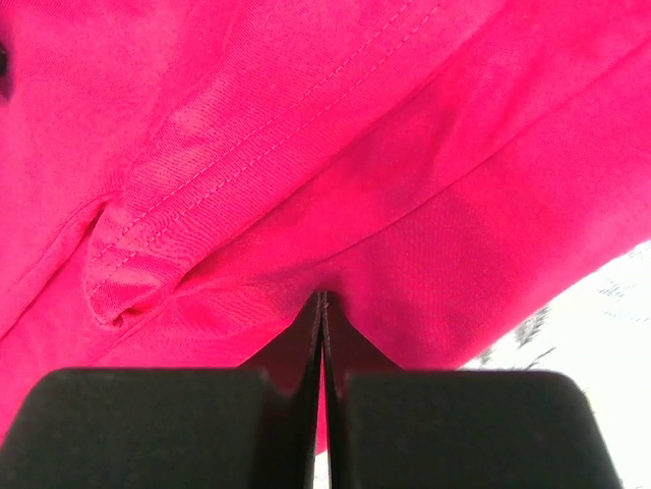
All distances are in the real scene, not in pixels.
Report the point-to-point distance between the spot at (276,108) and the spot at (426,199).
Close to 5.6 centimetres.
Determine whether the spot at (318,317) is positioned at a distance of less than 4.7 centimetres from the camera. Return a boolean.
False
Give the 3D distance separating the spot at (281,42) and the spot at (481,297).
It's about 10.1 centimetres.
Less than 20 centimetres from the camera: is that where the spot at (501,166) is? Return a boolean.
True
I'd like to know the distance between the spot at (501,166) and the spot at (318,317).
Best guess: 7.6 centimetres.
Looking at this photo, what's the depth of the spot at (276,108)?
I'd estimate 11.7 centimetres.
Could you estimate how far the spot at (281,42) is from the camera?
It's 11.4 centimetres away.
